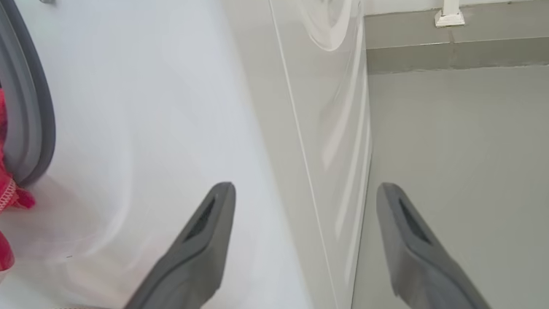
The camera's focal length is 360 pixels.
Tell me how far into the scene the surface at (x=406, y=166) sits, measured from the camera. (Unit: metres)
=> Somewhere near 0.697 metres.
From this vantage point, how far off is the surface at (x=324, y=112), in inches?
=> Somewhere near 12.6 inches.
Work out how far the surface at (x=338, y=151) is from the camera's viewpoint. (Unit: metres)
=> The surface at (x=338, y=151) sits about 0.390 metres away.
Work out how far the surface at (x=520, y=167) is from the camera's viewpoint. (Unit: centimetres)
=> I'd say 62.7 centimetres.
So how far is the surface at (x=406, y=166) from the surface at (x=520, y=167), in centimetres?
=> Roughly 20.4 centimetres.
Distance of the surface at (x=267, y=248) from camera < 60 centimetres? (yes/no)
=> yes
